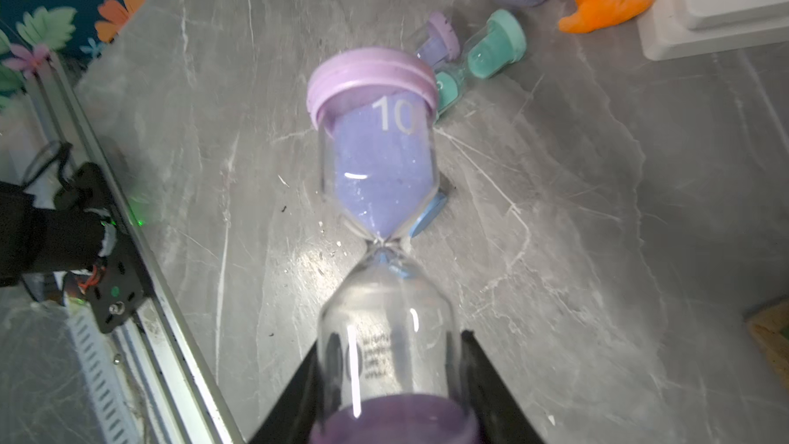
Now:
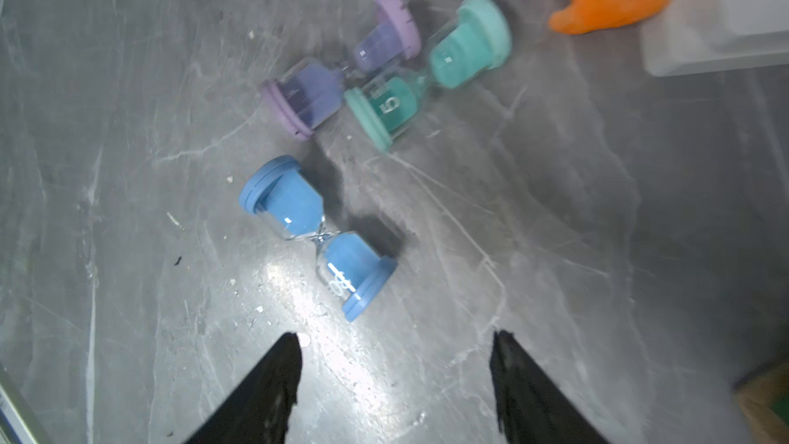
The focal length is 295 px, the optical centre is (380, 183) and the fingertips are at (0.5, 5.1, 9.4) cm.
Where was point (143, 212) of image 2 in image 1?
[262, 176]
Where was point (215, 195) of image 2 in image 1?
[311, 162]
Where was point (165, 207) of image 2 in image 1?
[277, 172]
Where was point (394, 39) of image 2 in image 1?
[440, 45]
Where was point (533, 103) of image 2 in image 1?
[549, 87]
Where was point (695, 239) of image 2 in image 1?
[699, 188]
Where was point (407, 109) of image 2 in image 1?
[449, 94]
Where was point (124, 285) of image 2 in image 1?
[247, 226]
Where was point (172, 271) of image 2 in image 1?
[279, 216]
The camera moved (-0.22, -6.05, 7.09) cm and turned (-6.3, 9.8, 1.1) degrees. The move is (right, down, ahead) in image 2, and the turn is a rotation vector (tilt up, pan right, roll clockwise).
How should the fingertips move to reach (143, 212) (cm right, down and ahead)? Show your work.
In image 1: (262, 176)
Lens distortion: small
With the camera's turn undone = (262, 176) rotated by (6.3, -9.8, -1.1) degrees = (197, 144)
Disparity in y = 144 − 212 = -68 px
Pixels from centre = 144 − 183 = -39 px
Depth = (focal length × move down − pixels from centre × move ahead) ÷ disparity = (295 × (-6.05) − (-39) × 7.09) ÷ (-68) = (-1784.75 − (-276.51)) ÷ (-68) = -1508.24 ÷ (-68) = 22.2 cm
Right of the camera = (x − centre x) × depth ÷ focal length = (143 − 380) × 22.2 ÷ 295 = -17.8 cm
Down from the camera = (y − centre y) × depth ÷ focal length = (212 − 183) × 22.2 ÷ 295 = 2.2 cm
From the fingertips = (right, down, depth) − fingertips = (-17.8, 2.2, 22.2) − (0.5, 5.1, 9.4) = (-18.3, -2.9, 12.8) cm
Between the fingers? no
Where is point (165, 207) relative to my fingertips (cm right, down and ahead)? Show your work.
In image 1: (277, 172)
Lens distortion: small
With the camera's turn undone = (277, 172) rotated by (6.3, -9.8, -1.1) degrees = (214, 140)
Disparity in y = 140 − 207 = -67 px
Pixels from centre = 140 − 183 = -43 px
Depth = (focal length × move down − pixels from centre × move ahead) ÷ disparity = (295 × (-6.05) − (-43) × 7.09) ÷ (-67) = (-1784.75 − (-304.87)) ÷ (-67) = -1479.88 ÷ (-67) = 22.1 cm
Right of the camera = (x − centre x) × depth ÷ focal length = (165 − 380) × 22.1 ÷ 295 = -16.1 cm
Down from the camera = (y − centre y) × depth ÷ focal length = (207 − 183) × 22.1 ÷ 295 = 1.8 cm
From the fingertips = (right, down, depth) − fingertips = (-16.1, 1.8, 22.1) − (0.5, 5.1, 9.4) = (-16.6, -3.3, 12.7) cm
Between the fingers? no
